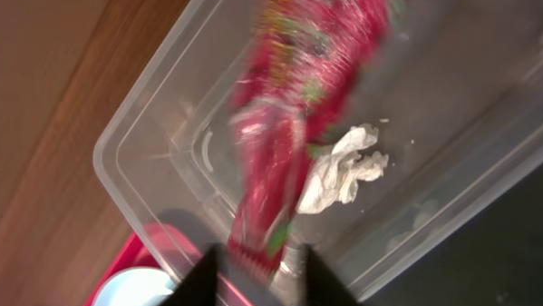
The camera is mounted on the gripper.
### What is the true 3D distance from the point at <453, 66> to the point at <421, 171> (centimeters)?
It's about 8.1 cm.

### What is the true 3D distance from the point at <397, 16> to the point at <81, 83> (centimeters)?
It's about 34.9 cm.

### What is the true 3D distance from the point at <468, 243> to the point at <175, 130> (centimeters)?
It's about 26.4 cm.

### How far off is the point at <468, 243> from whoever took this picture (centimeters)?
That's 22.2 cm.

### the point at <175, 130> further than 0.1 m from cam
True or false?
True.

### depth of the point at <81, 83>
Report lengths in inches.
I'd estimate 13.5 in.

